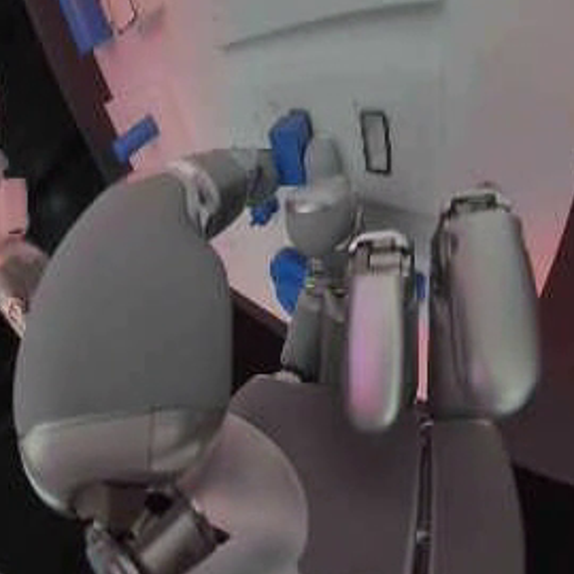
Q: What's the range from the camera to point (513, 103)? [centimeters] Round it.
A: It's roughly 7 cm from the lens.
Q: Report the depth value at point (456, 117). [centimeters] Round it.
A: I'd say 9 cm.
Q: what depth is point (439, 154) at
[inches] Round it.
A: Looks like 4 in.
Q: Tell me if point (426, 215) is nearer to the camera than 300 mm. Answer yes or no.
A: yes
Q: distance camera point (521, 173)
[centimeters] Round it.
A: That's 8 cm.
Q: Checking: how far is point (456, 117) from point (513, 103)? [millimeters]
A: I'd say 22 mm.
